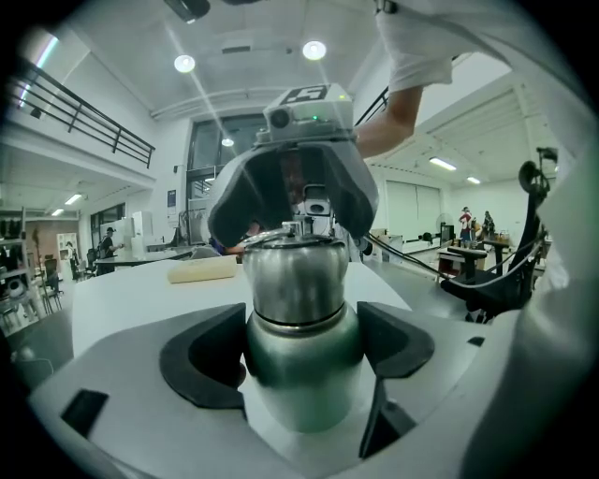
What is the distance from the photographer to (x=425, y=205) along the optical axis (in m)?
4.18

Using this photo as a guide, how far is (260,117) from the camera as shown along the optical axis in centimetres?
329.6

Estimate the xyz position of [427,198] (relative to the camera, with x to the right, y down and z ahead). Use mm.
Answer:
(4709, -1416, 4174)

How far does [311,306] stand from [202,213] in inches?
150.40

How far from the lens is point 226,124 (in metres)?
3.16

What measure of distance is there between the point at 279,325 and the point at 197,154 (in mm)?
4744

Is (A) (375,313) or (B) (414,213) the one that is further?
(B) (414,213)

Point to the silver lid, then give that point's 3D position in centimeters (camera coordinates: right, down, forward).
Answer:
[298,276], at (-0.1, 1.7, 5.7)

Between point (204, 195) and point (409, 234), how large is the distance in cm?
635.4

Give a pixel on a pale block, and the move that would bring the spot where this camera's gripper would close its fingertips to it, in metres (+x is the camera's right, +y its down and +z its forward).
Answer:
[201, 270], offset (-0.320, 0.054, 0.271)

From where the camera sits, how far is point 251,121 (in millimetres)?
3266

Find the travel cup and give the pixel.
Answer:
(304, 375)

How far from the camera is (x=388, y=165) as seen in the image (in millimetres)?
3915

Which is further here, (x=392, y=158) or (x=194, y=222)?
(x=392, y=158)

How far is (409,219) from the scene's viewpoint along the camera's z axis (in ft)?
13.53

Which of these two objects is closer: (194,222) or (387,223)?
(194,222)

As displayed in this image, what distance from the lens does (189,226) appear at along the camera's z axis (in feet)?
9.55

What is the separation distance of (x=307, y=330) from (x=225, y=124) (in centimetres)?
501.8

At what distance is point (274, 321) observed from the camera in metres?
0.06

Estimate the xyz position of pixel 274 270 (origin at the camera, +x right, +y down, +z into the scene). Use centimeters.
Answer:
(-1.1, 1.4, 5.7)
